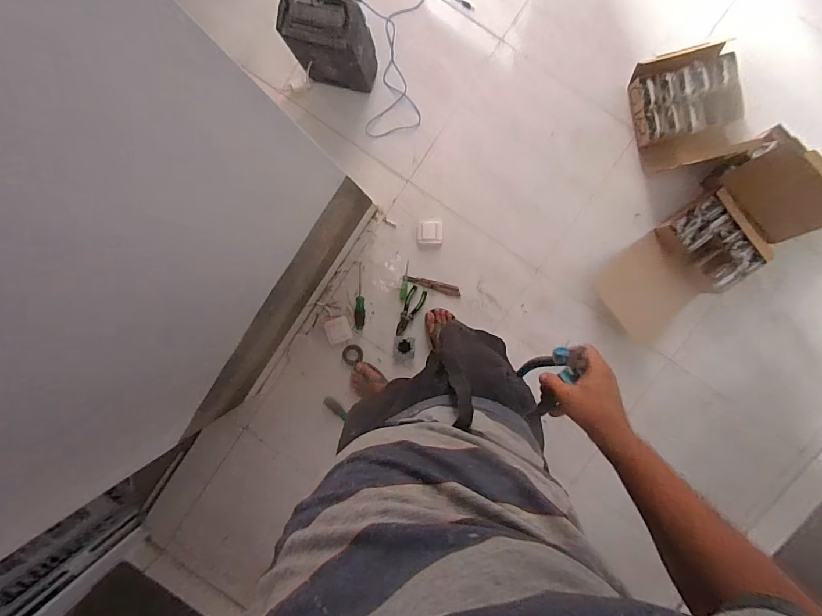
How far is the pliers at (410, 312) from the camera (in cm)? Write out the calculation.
Edge pixels: (422, 290), (397, 336)
Real size parallel to the image plane ≈ 16.4 cm
Size in pixels = sqrt((422 - 397)^2 + (336 - 290)^2) = 52 px
Focal length ≈ 410 px
Depth = focal length * real size / size in pixels = 410 * 16.4 / 52 = 129.3 cm
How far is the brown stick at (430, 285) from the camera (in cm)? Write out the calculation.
Edge pixels: (404, 277), (460, 293)
Real size parallel to the image plane ≈ 18.4 cm
Size in pixels = sqrt((460 - 404)^2 + (293 - 277)^2) = 58 px
Depth = focal length * real size / size in pixels = 410 * 18.4 / 58 = 130.1 cm
